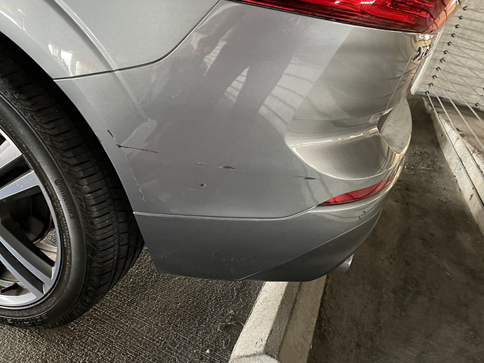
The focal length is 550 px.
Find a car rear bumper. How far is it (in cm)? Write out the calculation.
Location: (262, 242)
Edge pixels: (150, 253), (374, 225)
Size in the image = sqrt((374 - 150)**2 + (253 - 225)**2) = 226 px
Real size ~ 60.0 cm
Depth = focal length * real size / size in the image = 550 * 60.0 / 226 = 146.0 cm
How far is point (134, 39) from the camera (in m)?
1.226
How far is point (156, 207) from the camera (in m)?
1.427
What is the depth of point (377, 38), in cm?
122.5
